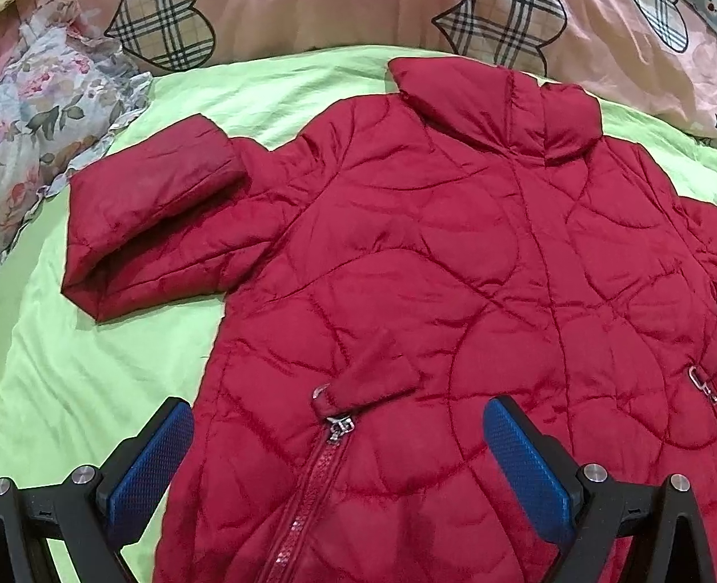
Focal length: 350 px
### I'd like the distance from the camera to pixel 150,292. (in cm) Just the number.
25.9

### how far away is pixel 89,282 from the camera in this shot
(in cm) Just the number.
24.2

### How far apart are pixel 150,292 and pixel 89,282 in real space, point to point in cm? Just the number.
6.2

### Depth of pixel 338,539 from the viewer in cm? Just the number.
16.0

